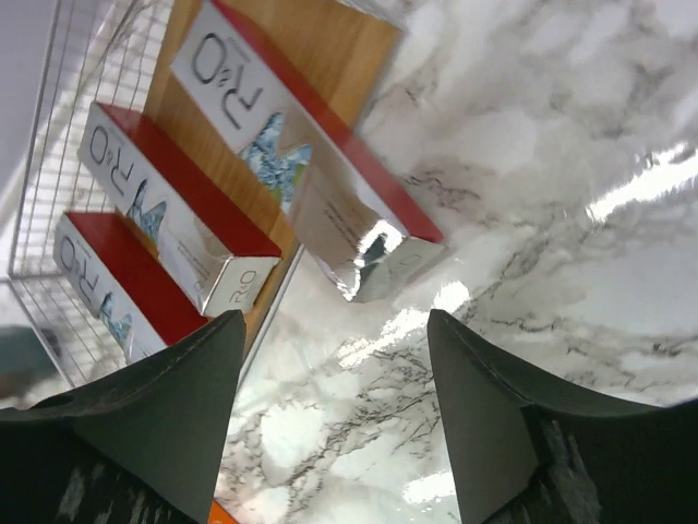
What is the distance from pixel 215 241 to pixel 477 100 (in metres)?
0.160

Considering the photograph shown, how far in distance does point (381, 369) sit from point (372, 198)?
0.376ft

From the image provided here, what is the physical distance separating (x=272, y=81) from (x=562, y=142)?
0.141 m

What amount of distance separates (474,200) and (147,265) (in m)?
0.255

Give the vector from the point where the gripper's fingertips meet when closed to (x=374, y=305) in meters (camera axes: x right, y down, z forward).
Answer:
(0.019, 0.004, 0.105)

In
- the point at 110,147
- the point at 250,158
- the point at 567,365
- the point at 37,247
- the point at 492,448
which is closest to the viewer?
the point at 492,448

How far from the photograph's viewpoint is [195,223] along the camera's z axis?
25.3cm

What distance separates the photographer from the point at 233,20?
0.778ft

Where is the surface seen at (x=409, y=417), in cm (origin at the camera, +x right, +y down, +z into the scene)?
(3.3, 8.8, 24.7)

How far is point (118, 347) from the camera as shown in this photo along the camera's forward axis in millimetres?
413

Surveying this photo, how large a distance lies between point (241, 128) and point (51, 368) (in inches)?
16.35

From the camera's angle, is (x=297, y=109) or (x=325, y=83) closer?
(x=297, y=109)

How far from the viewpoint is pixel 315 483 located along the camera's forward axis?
0.947 ft

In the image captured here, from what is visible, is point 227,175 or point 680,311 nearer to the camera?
point 680,311

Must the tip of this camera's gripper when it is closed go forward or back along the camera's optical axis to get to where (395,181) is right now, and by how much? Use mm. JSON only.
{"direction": "forward", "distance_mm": 78}

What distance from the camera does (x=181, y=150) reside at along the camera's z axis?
1.046 ft

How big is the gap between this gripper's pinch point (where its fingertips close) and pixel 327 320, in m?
0.126

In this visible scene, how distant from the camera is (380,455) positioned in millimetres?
259

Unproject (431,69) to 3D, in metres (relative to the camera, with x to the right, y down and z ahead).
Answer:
(0.042, -0.103, 0.225)

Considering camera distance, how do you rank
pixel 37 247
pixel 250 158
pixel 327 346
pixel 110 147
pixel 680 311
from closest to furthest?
pixel 680 311
pixel 250 158
pixel 327 346
pixel 110 147
pixel 37 247

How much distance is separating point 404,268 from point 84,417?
0.514ft

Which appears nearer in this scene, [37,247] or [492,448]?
[492,448]

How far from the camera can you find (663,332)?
0.585ft

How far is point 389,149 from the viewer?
0.792 feet

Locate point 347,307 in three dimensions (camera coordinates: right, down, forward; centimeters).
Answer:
(-0.3, 2.6, 26.4)

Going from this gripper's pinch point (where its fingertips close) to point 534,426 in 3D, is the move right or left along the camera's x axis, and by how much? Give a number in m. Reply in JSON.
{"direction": "right", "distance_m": 0.033}

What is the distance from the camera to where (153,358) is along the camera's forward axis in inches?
3.98
